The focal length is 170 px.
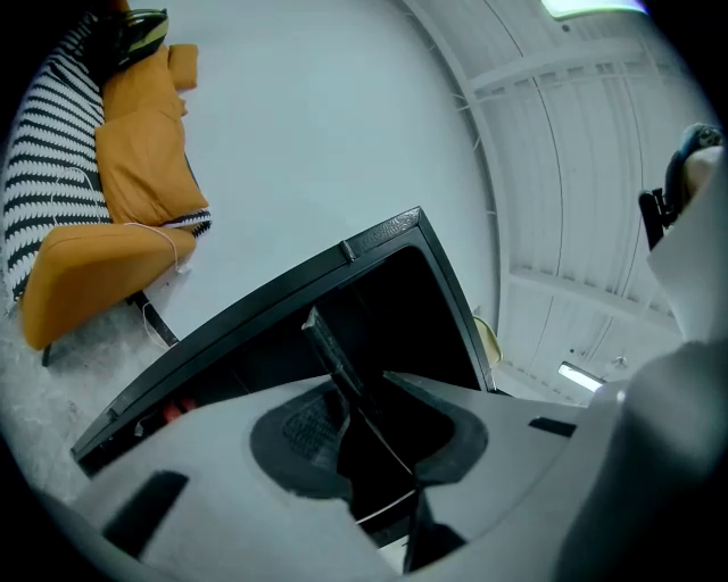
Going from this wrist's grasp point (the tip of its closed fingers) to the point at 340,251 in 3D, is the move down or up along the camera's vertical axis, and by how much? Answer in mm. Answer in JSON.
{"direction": "up", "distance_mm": 89}

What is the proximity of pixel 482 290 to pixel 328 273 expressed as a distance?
2.040 m

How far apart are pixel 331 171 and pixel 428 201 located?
26.23 inches

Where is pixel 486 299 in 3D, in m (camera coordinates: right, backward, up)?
(1.448, -1.781, -0.113)

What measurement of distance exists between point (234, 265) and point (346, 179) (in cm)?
68.3

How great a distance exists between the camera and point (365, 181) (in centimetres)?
82.9

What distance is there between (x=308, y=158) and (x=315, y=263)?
836 millimetres

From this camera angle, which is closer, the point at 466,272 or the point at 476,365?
the point at 476,365

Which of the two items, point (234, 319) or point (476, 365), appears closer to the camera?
point (234, 319)

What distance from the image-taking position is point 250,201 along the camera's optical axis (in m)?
0.626

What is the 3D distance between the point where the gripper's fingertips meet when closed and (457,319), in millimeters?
139

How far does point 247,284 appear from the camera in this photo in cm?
70.4

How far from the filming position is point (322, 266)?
150 mm

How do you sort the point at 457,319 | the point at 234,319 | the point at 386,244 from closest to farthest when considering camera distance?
the point at 234,319
the point at 386,244
the point at 457,319

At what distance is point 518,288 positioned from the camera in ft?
5.555

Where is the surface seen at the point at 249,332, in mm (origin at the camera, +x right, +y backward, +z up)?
(-98, -129, -36)

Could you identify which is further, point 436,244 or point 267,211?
point 267,211

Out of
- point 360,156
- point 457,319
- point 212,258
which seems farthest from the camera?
point 360,156

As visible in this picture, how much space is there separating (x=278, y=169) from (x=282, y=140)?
158 millimetres

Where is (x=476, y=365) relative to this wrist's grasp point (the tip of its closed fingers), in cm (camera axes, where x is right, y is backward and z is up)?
(15.0, -9.5, -5.3)

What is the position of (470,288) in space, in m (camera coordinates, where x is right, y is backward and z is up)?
(1.049, -1.536, 0.018)

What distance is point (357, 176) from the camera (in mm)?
805

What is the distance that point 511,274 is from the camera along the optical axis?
1549 mm

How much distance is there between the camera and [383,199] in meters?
0.900

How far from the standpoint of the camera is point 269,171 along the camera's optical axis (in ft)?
2.038

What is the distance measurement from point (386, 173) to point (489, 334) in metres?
0.978

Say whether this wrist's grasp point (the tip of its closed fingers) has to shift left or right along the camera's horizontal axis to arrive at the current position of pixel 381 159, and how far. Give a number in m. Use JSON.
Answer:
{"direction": "right", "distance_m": 0.091}
